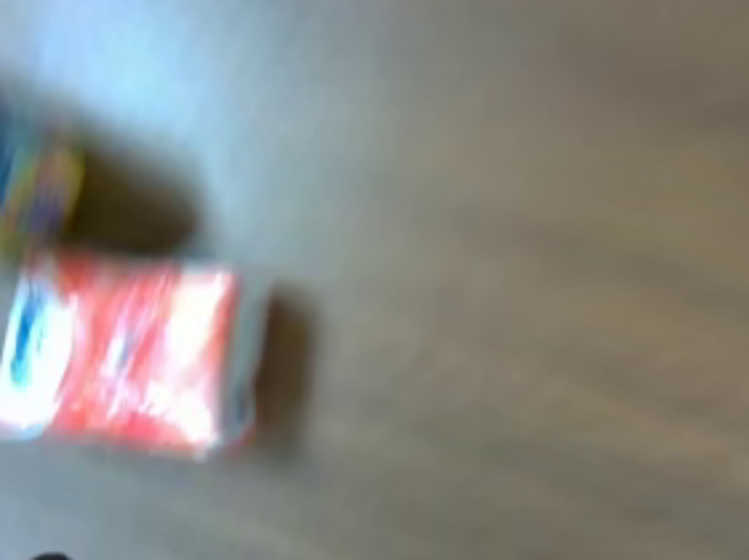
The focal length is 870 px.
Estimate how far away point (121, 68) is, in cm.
28.4
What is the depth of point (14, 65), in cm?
28.8
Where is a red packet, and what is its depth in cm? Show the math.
Location: (134, 334)
Opposite edges: (7, 340), (254, 367)
Size in the image = √((254 - 7)² + (367 - 340)²) = 248 px
Actual size ≈ 7.0 cm
Depth = focal length · actual size / size in the image = 870 · 7.0 / 248 = 24.6 cm
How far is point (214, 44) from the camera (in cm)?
28.2
